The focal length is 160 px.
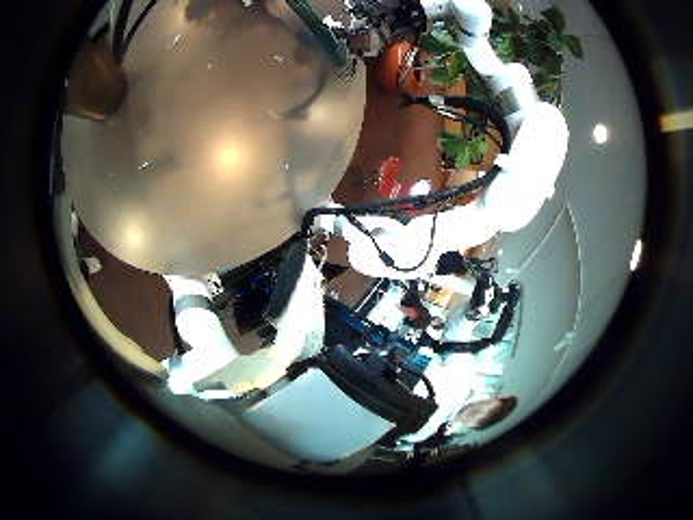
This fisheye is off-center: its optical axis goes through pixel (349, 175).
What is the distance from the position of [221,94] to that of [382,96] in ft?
6.93

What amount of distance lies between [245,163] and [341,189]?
1434 millimetres

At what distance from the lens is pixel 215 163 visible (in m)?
0.25

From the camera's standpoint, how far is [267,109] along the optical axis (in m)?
0.31

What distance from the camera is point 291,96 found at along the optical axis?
34.8 cm

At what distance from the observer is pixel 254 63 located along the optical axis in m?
0.26

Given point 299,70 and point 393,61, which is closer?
point 299,70

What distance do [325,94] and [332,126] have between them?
9.4 cm

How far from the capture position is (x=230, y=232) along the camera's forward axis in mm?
288

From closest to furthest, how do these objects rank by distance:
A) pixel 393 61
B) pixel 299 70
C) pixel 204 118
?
pixel 204 118, pixel 299 70, pixel 393 61

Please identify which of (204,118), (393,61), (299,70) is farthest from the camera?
(393,61)

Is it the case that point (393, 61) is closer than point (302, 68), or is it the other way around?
point (302, 68)

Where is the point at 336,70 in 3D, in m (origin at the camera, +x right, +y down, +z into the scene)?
(-0.037, -0.312, 0.432)

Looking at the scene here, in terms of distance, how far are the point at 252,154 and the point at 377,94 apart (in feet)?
6.56

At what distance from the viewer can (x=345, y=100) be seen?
0.48 meters

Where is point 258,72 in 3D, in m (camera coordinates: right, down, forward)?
(-0.188, -0.215, 0.277)

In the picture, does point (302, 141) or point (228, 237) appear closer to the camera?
point (228, 237)

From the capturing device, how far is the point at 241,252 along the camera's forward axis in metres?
0.31

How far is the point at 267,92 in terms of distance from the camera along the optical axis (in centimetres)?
30.3

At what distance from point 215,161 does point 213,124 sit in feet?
0.22

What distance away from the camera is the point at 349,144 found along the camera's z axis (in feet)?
1.75

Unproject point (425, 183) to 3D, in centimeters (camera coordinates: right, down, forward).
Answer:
(81.9, 7.5, 166.3)

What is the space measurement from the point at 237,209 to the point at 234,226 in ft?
0.13
